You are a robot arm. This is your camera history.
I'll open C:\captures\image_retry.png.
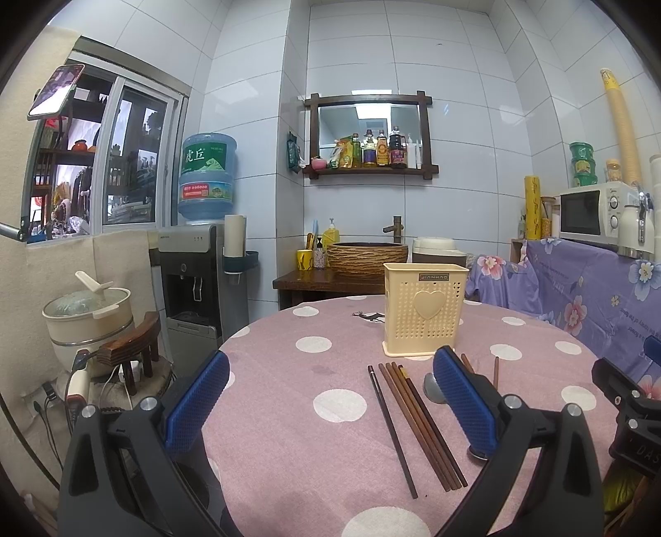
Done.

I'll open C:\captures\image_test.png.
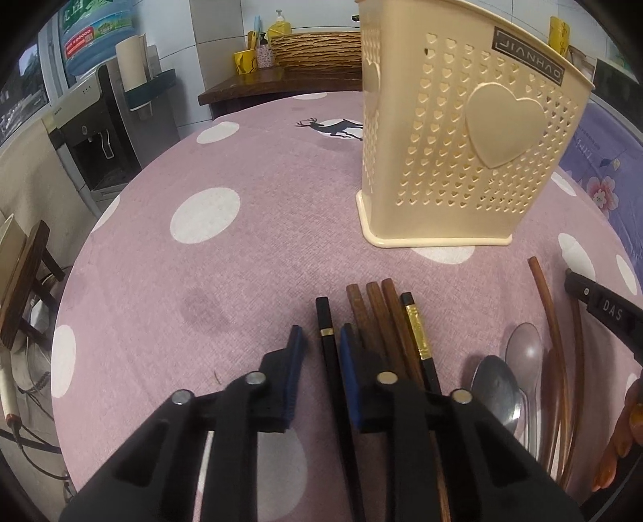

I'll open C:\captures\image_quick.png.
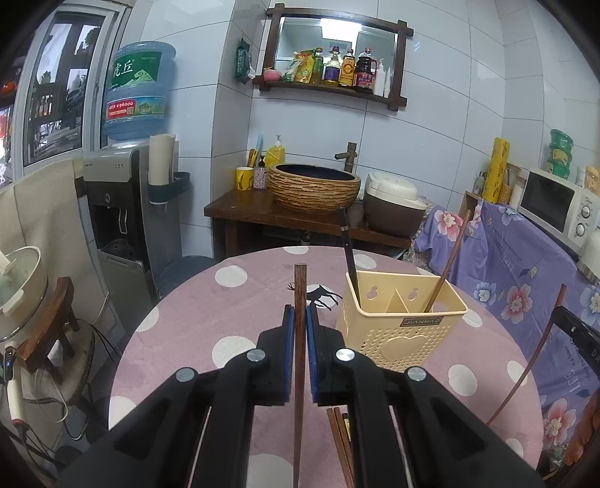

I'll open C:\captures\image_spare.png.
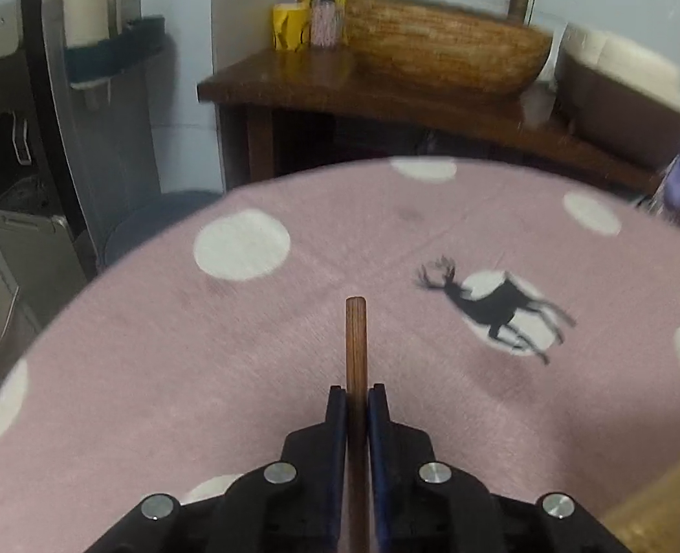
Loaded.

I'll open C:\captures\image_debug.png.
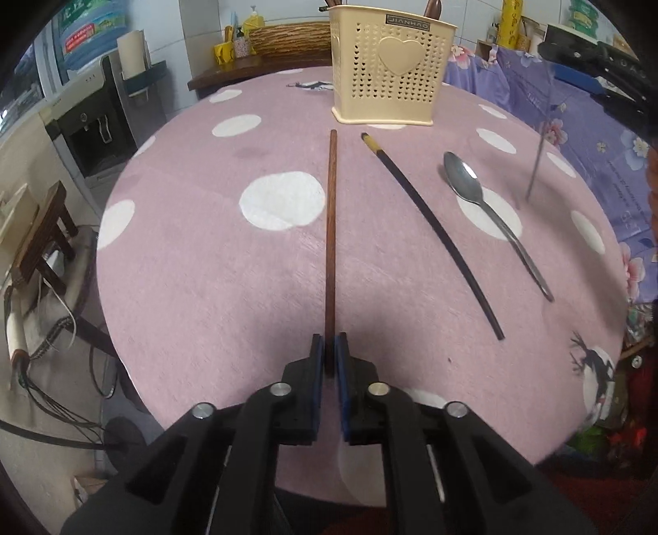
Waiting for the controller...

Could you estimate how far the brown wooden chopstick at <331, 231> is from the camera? 0.173 m.
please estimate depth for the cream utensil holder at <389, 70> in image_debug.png That's 0.208 m.
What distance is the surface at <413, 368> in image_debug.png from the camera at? 0.124 m or so.
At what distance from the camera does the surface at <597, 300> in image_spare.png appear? Close to 0.254 m.
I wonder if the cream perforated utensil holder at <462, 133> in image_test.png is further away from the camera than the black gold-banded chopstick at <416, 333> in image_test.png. no
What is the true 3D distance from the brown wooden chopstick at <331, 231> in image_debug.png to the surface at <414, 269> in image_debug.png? About 0.062 m, straight-line.
